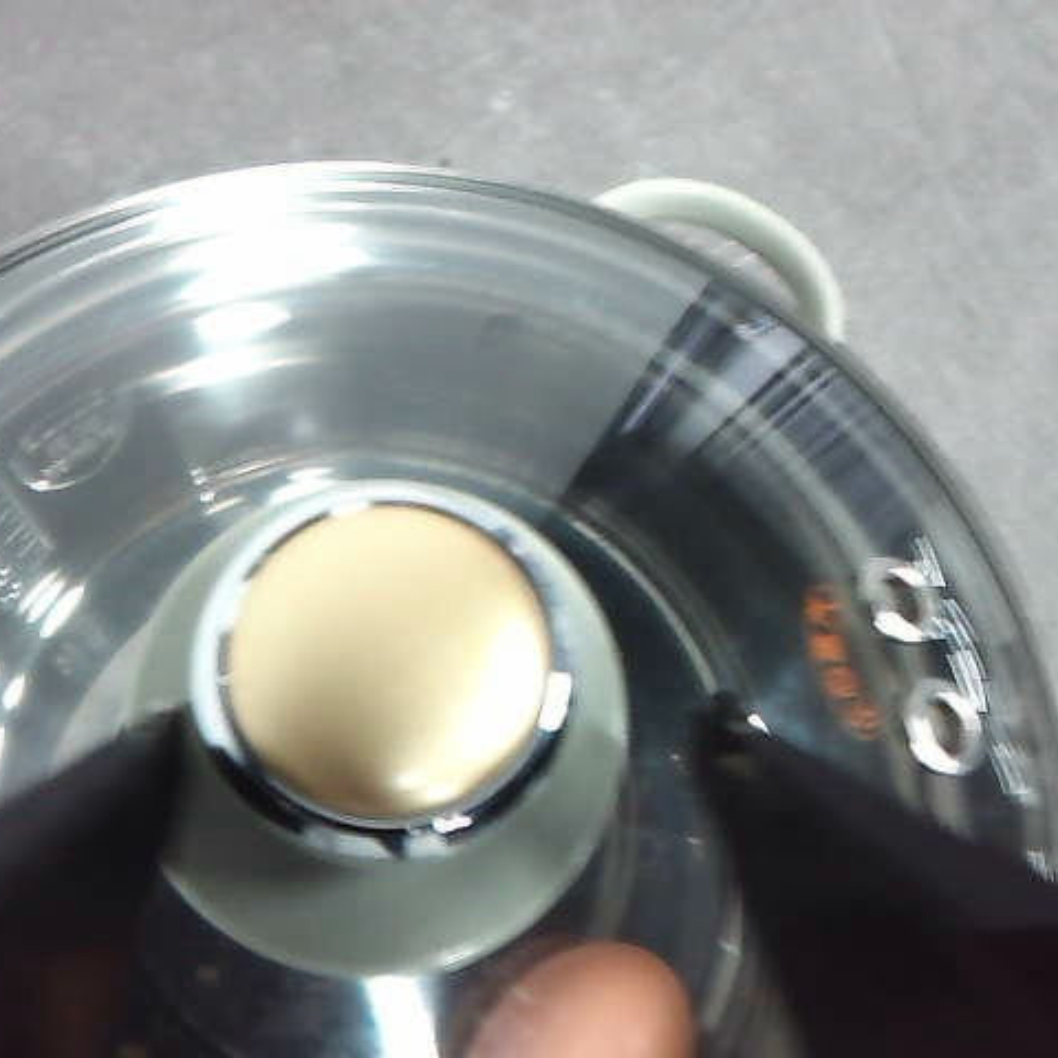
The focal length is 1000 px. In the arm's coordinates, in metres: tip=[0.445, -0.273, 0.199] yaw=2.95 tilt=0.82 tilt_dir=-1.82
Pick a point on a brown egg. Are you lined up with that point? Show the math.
Brown egg: at (600, 997)
Going straight down, the gripper lands at: (443, 732)
Error right in the picture ≈ 0.037 m
Error up in the picture ≈ -0.030 m
Picture right, in the arm's axes = (cos(yaw), sin(yaw)) = (cos(2.95), sin(2.95)) = (-0.982, 0.190)
Picture up, in the arm's axes = (-sin(yaw), cos(yaw)) = (-0.190, -0.982)
Move = error right * picture right + error up * picture up = 0.037 * (-0.982, 0.190) + (-0.030) * (-0.190, -0.982) = (-0.031, 0.036) m
Target = tip + move = (0.445, -0.273) + (-0.031, 0.036) = (0.414, -0.237) m
Length of the move = sqrt((-0.031)^2 + 0.036^2) = 0.048 m
Lined up (within 0.02 m)? 0.048 >= 0.02, so no
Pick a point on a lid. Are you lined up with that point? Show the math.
Lid: at (474, 450)
Going straight down, the gripper lands at: (443, 732)
Error right in the picture ≈ 0.013 m
Error up in the picture ≈ 0.092 m
Picture right, in the arm's axes = (cos(yaw), sin(yaw)) = (cos(2.95), sin(2.95)) = (-0.982, 0.190)
Picture up, in the arm's axes = (-sin(yaw), cos(yaw)) = (-0.190, -0.982)
Move = error right * picture right + error up * picture up = 0.013 * (-0.982, 0.190) + 0.092 * (-0.190, -0.982) = (-0.030, -0.088) m
Target = tip + move = (0.445, -0.273) + (-0.030, -0.088) = (0.415, -0.361) m
Length of the move = sqrt((-0.030)^2 + (-0.088)^2) = 0.093 m
Lined up (within 0.02 m)? 0.093 >= 0.02, so no
